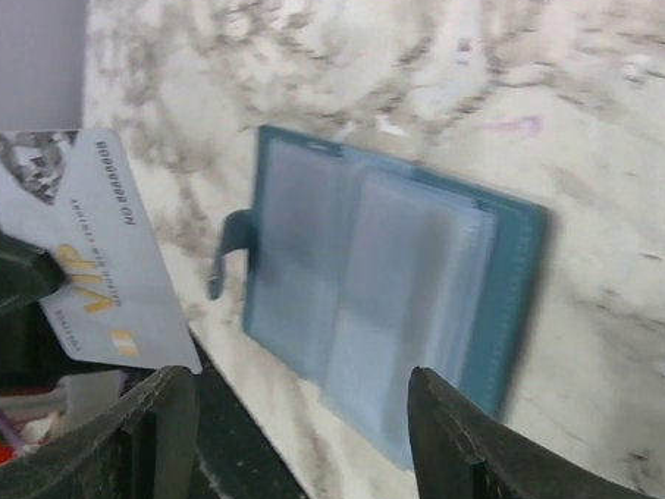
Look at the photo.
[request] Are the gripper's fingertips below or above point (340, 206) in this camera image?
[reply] The gripper's fingertips appear below point (340, 206) in the camera image.
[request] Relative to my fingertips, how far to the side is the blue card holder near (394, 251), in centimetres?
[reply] The sideways correction needed to align the end effector with the blue card holder near (394, 251) is 3.0 cm to the right.
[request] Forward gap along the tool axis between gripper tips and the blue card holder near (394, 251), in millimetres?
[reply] Along the gripper's pointing direction, the blue card holder near (394, 251) lies ahead of the fingertips by 74 mm.
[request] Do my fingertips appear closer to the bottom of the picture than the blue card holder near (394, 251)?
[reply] Yes.
